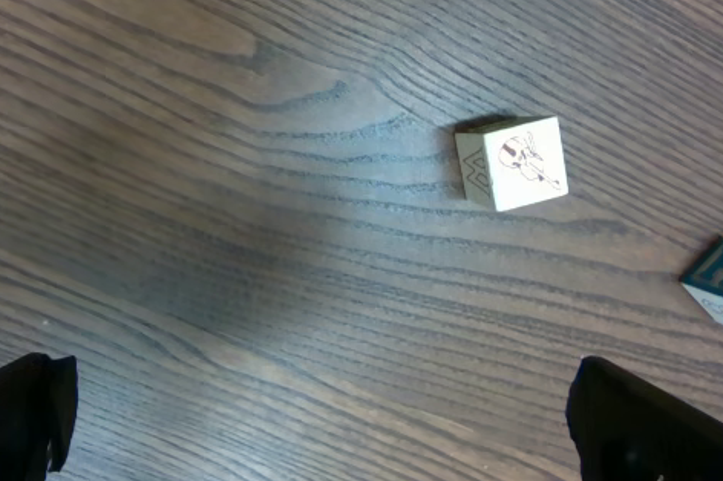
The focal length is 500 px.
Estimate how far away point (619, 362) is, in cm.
24.1
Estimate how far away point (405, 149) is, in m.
0.21
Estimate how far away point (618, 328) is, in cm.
23.8
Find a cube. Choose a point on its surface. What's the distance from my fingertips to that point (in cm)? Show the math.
Where the fingertips would meet: at (298, 384), depth ≈ 9.5 cm
Cube: at (510, 150), depth ≈ 18.7 cm
Forward = object depth - fingertip depth = 18.7 - 9.5 = 9.2 cm
Right of the fingertips ≈ 7.9 cm
Down from the fingertips ≈ -5.5 cm
Straight-line distance = √(forward² + right² + down²) = √(9.2² + 7.9² + (-5.5)²) = 13.3 cm
